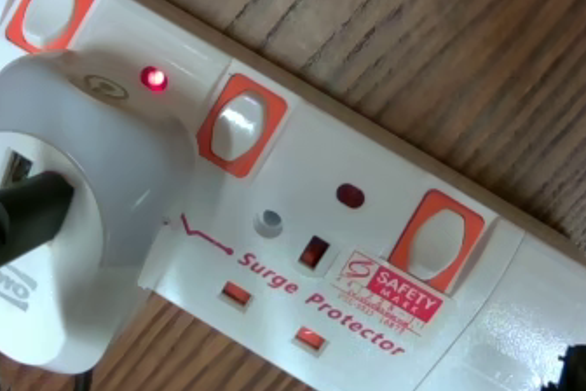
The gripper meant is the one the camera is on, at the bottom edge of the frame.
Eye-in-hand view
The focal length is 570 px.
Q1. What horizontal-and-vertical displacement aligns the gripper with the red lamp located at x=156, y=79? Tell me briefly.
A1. Adjust 1.2 inches left and 1.3 inches up.

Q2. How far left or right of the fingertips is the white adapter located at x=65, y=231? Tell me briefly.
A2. Approximately 1.7 inches left.

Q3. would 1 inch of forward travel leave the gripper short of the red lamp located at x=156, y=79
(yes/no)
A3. Yes.

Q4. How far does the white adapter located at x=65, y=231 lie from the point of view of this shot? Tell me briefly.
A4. That's 4.3 inches.

